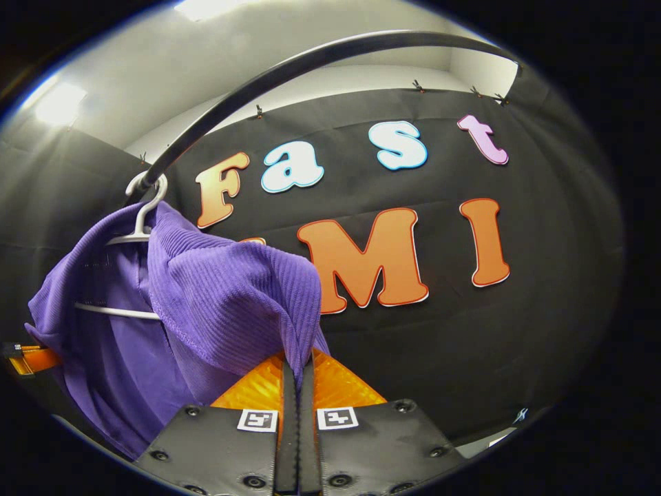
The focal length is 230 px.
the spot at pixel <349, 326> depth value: 616 mm
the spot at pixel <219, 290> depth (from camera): 111 mm
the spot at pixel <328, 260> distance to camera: 653 mm
